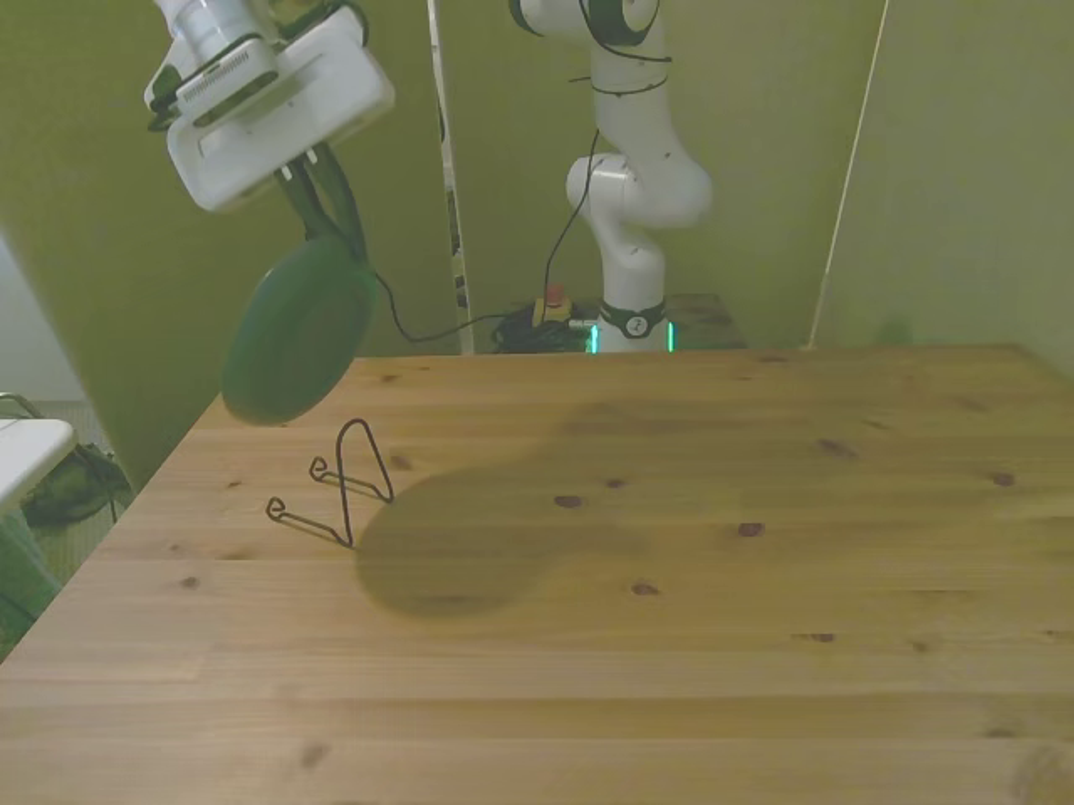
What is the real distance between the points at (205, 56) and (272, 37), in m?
0.05
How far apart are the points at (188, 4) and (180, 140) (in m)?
0.10
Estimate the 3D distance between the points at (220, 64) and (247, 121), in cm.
4.4
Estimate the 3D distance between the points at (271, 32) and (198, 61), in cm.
6.1
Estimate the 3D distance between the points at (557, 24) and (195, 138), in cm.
48.7
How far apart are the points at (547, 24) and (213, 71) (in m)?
0.47
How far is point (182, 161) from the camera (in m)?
0.56
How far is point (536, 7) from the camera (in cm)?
83.2
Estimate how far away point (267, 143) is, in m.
0.55
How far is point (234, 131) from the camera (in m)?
0.55
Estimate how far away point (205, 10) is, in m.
0.51
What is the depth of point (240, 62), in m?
0.52
